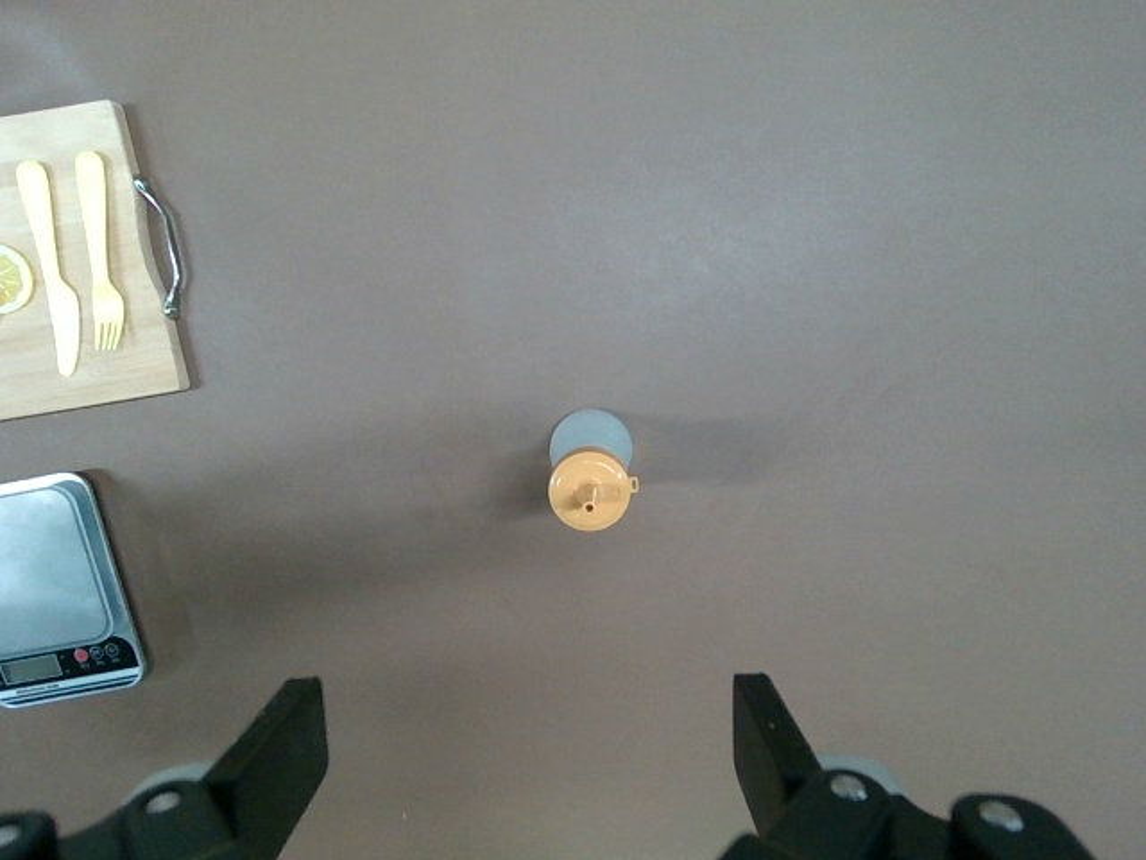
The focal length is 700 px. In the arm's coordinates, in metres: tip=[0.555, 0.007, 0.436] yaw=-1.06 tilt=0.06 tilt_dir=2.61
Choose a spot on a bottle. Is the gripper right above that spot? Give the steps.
Bottle: pixel (591, 473)
Where the gripper would land: (580, 459)
Error right in the picture ≈ 0.007 m
Error up in the picture ≈ -0.008 m
Picture right, in the arm's axes = (cos(yaw), sin(yaw)) = (cos(-1.06), sin(-1.06)) = (0.489, -0.872)
Picture up, in the arm's axes = (-sin(yaw), cos(yaw)) = (0.872, 0.489)
Move = error right · picture right + error up · picture up = 0.007 · (0.489, -0.872) + (-0.008) · (0.872, 0.489) = (-0.004, -0.010) m
Goal = tip + move = (0.555, 0.007) + (-0.004, -0.010) = (0.551, -0.003) m
Distance to move = √((-0.004)² + (-0.010)²) = 0.011 m
Lined up (within 0.02 m)? 0.011 < 0.02, so yes
